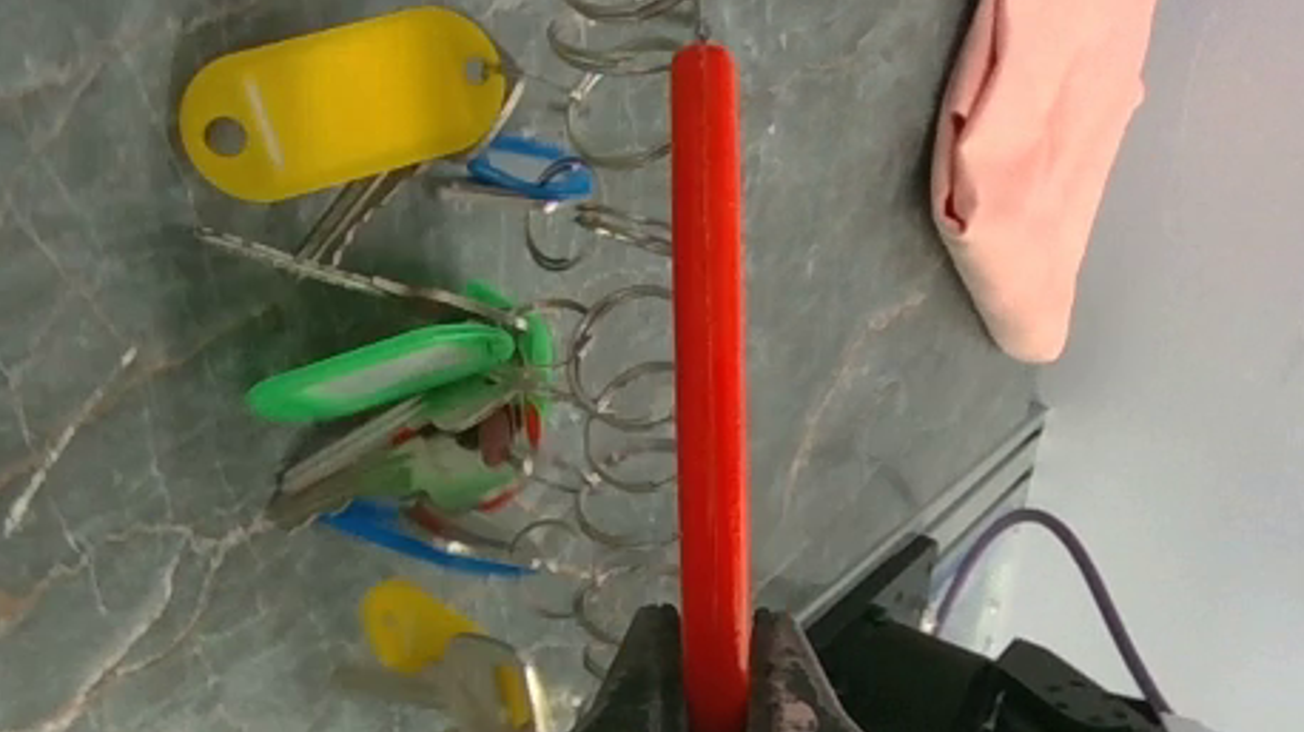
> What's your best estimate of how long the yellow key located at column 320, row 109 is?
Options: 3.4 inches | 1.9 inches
1.9 inches
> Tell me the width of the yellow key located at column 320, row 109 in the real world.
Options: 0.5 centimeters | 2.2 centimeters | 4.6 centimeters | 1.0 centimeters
2.2 centimeters
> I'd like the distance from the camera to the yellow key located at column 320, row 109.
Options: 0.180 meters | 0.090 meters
0.180 meters
